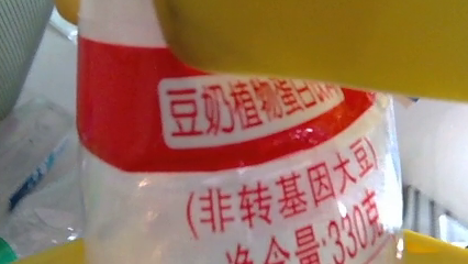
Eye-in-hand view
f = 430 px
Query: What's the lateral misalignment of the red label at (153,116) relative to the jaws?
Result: 14 mm left
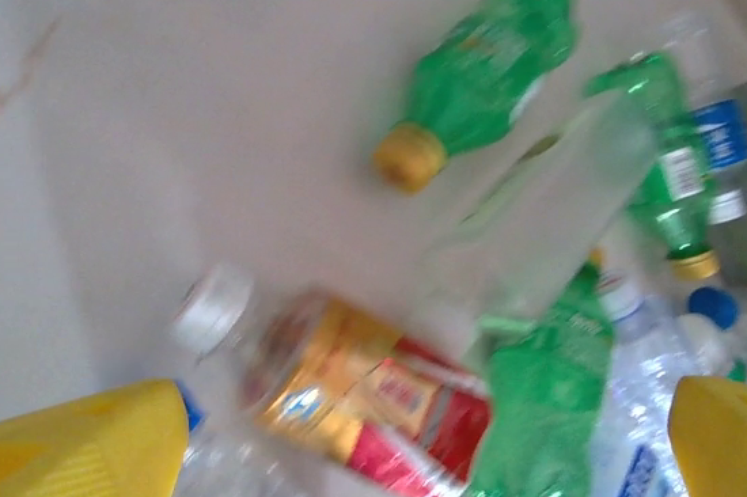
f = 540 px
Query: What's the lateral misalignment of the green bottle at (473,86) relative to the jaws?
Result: 24 mm right
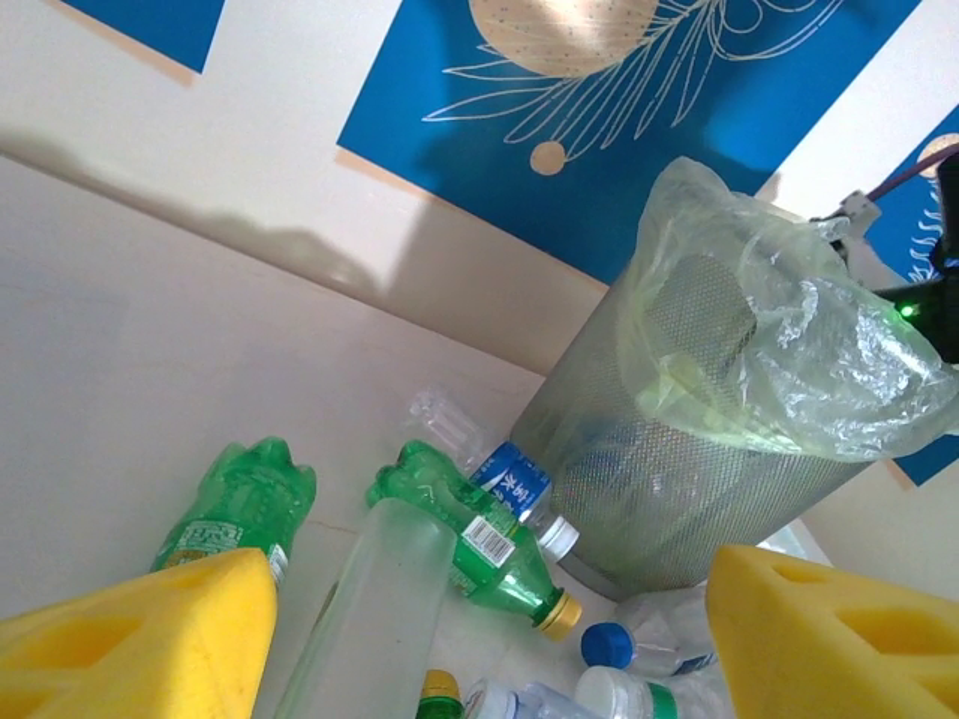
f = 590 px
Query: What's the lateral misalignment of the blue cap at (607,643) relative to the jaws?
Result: 79 mm right
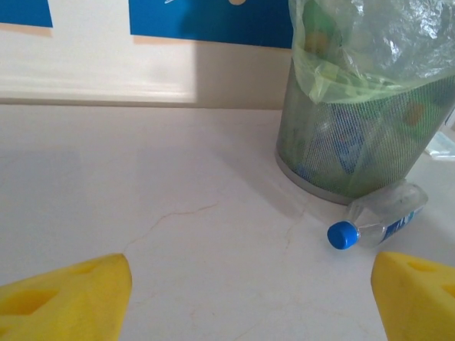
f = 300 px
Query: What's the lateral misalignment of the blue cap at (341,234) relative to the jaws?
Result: 106 mm right
